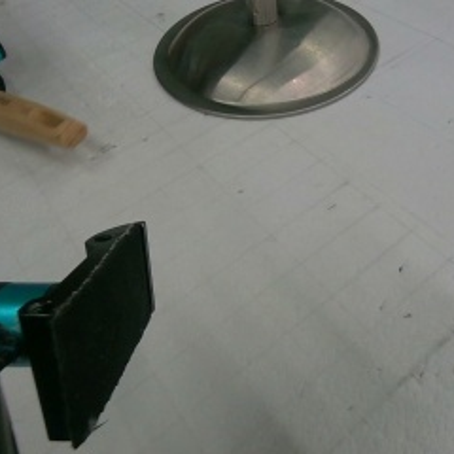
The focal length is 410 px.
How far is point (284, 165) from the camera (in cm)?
20.7
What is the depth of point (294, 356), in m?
0.149
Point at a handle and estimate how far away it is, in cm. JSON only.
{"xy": [10, 114], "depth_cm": 22.3}
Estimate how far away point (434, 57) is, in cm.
25.3
